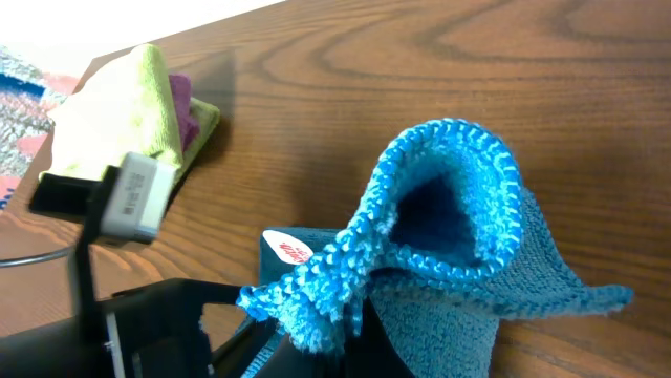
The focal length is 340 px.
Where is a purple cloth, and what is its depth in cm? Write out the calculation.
Location: (180, 82)
Endpoints: (179, 74), (191, 141)
Size in pixels = sqrt((191 - 179)^2 + (141 - 74)^2) = 68 px
Actual size ≈ 7.5 cm
Depth = focal length * actual size / size in pixels = 340 * 7.5 / 68 = 37.5 cm
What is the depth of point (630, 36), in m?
0.203
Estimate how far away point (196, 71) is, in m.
0.447
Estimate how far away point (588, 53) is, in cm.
21.1
